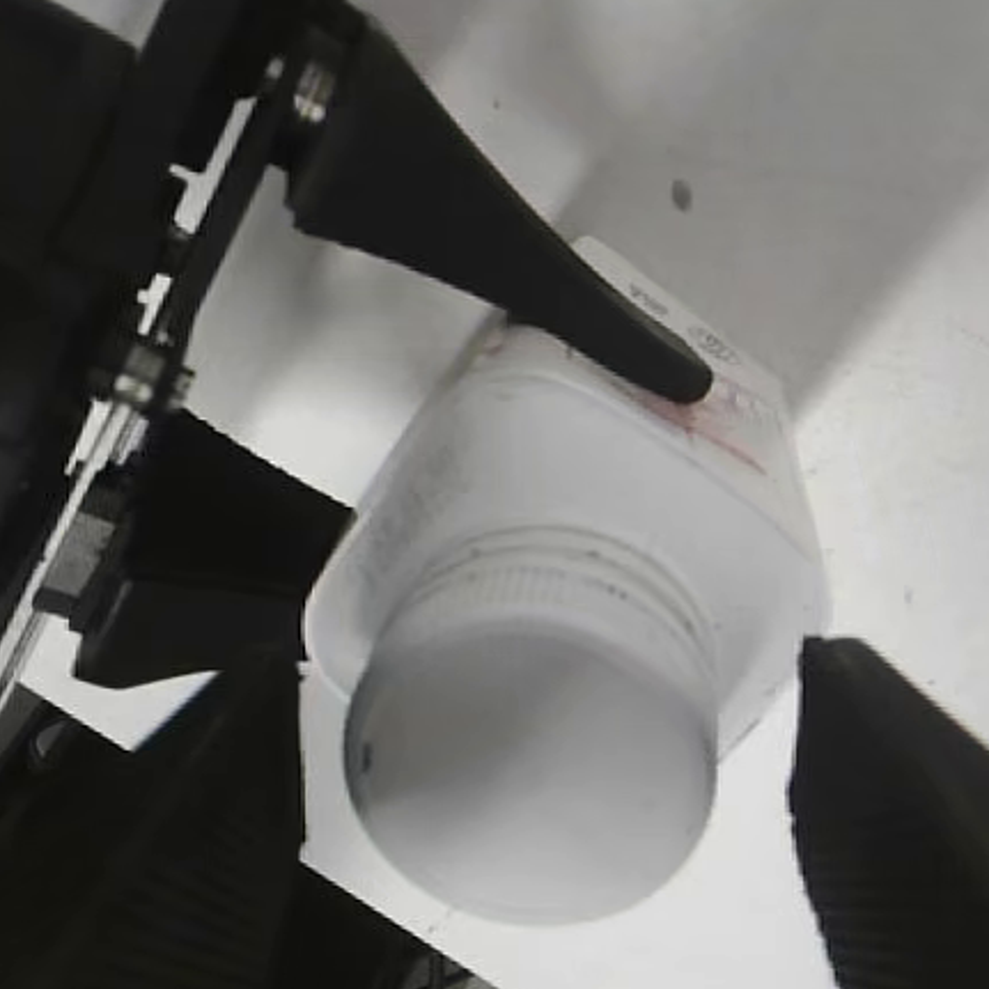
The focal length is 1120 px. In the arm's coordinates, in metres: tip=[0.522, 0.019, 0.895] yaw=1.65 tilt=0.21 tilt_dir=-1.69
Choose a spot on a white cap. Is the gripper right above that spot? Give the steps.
White cap: at (533, 723)
Going straight down, the gripper lands at: (549, 725)
Error right in the image ≈ 0.001 m
Error up in the image ≈ 0.007 m
Image right, in the arm's axes = (cos(yaw), sin(yaw)) = (cos(1.65), sin(1.65)) = (-0.079, 0.997)
Image up, in the arm's axes = (-sin(yaw), cos(yaw)) = (-0.997, -0.079)
Move = error right × image right + error up × image up = 0.001 × (-0.079, 0.997) + 0.007 × (-0.997, -0.079) = (-0.007, 0.000) m
Goal = tip + move = (0.522, 0.019) + (-0.007, 0.000) = (0.515, 0.019) m
Distance to move = √((-0.007)² + 0.000²) = 0.007 m
Lined up (within 0.02 m)? 0.007 < 0.02, so yes
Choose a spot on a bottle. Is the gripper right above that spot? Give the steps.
Bottle: at (567, 597)
Going straight down, the gripper lands at: (549, 725)
Error right in the image ≈ 0.002 m
Error up in the image ≈ 0.017 m
Image right, in the arm's axes = (cos(yaw), sin(yaw)) = (cos(1.65), sin(1.65)) = (-0.079, 0.997)
Image up, in the arm's axes = (-sin(yaw), cos(yaw)) = (-0.997, -0.079)
Move = error right × image right + error up × image up = 0.002 × (-0.079, 0.997) + 0.017 × (-0.997, -0.079) = (-0.017, 0.001) m
Goal = tip + move = (0.522, 0.019) + (-0.017, 0.001) = (0.505, 0.020) m
Distance to move = √((-0.017)² + 0.001²) = 0.017 m
Lined up (within 0.02 m)? 0.017 < 0.02, so yes
